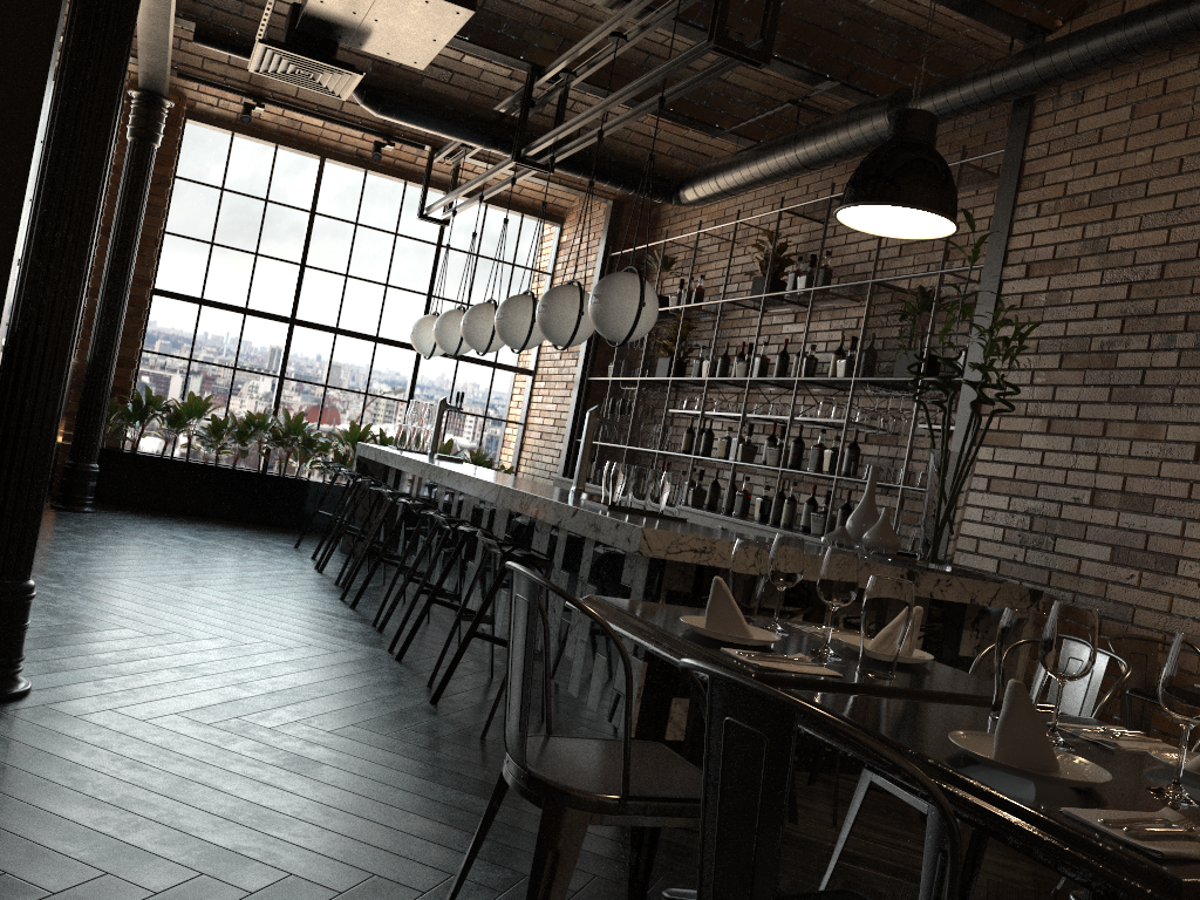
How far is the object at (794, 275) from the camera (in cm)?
694.6
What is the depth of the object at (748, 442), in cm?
711.4
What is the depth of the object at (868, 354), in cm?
610.2
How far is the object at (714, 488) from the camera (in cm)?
739.5
